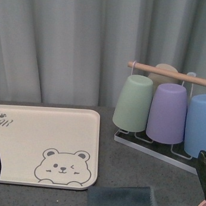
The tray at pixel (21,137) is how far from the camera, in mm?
560 millimetres
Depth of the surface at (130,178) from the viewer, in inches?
18.6 inches
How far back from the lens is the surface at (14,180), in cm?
43.3 centimetres
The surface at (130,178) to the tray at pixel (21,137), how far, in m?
0.272 metres
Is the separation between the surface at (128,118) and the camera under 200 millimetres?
no
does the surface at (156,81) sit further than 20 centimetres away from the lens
yes
